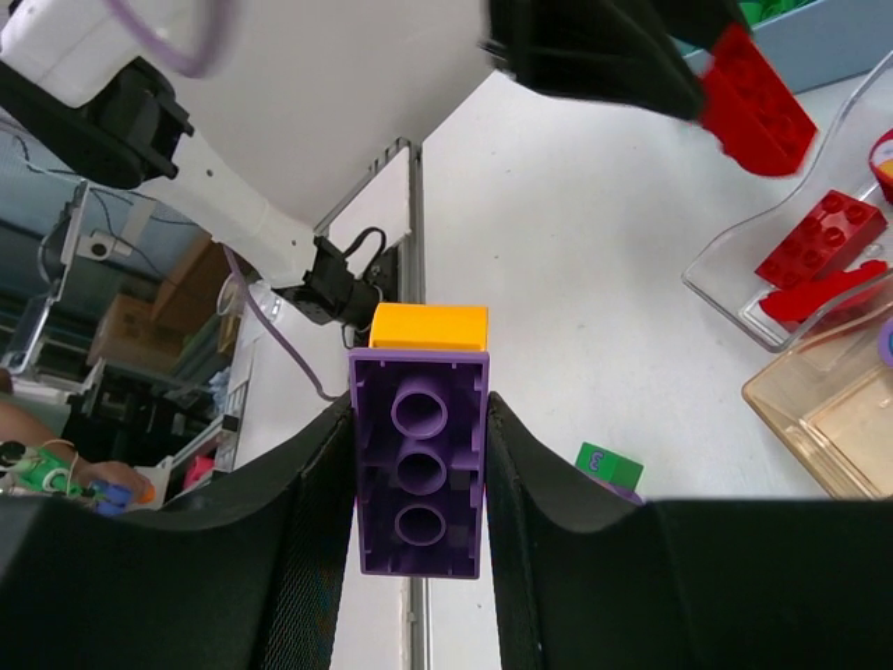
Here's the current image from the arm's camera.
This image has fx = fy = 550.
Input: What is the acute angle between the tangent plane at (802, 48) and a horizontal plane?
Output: around 89°
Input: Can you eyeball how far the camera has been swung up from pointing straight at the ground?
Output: around 55°
